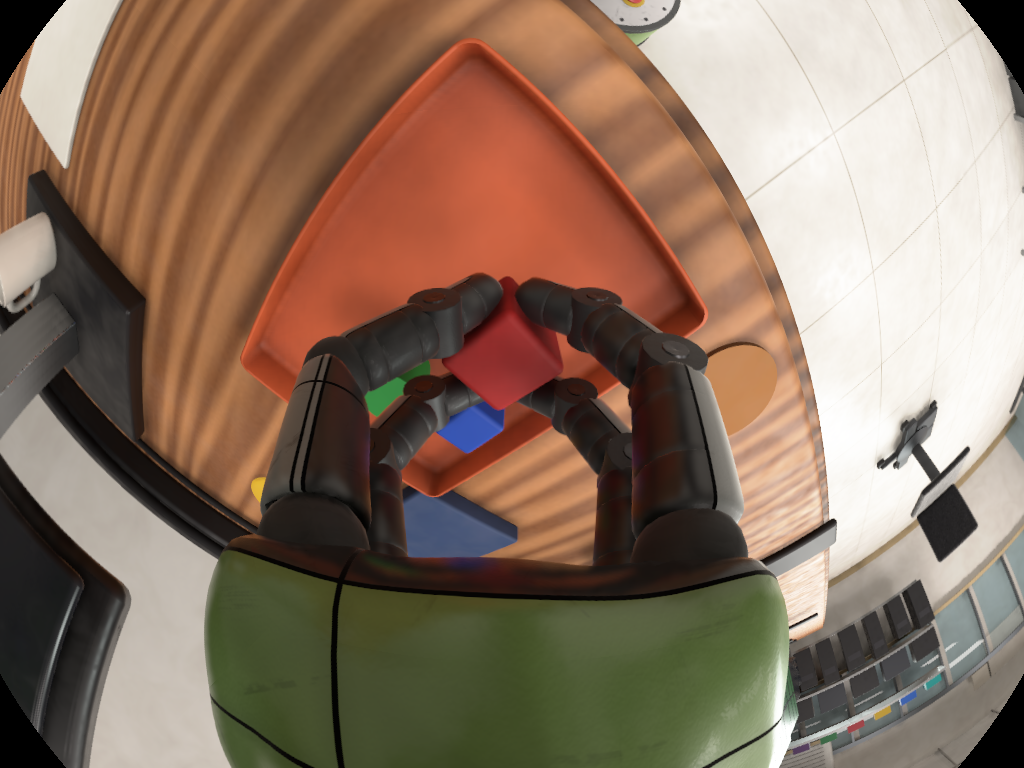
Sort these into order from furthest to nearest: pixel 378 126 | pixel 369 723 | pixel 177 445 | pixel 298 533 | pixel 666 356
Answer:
pixel 177 445 > pixel 378 126 > pixel 666 356 > pixel 298 533 > pixel 369 723

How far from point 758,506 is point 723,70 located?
41.22 inches

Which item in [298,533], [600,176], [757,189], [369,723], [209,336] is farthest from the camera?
[757,189]

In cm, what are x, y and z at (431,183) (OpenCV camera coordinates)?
(-4.4, -11.0, 17.1)

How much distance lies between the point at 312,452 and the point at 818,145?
1366mm

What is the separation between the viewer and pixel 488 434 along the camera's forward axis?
207 mm

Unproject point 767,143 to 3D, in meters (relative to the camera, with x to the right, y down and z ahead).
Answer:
(0.737, -0.693, 0.665)

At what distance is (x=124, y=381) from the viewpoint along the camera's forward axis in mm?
229

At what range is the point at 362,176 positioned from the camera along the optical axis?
0.540ft

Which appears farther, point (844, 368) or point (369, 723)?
point (844, 368)

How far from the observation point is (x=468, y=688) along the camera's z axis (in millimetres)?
22

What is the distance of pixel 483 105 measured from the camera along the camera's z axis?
0.473ft

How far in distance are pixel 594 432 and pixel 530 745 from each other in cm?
9.8

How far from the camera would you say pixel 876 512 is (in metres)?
2.123

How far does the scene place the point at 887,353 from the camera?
1.043m

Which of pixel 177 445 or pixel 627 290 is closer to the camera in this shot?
pixel 627 290

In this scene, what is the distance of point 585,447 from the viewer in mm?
113

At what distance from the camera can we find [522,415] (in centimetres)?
26.9

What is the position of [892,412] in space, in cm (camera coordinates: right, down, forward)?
(235.7, 17.7, 127.7)

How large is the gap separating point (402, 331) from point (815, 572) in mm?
1162

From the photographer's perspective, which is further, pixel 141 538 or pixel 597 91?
pixel 141 538

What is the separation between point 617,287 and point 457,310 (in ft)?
0.458

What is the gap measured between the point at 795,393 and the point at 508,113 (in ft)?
1.062
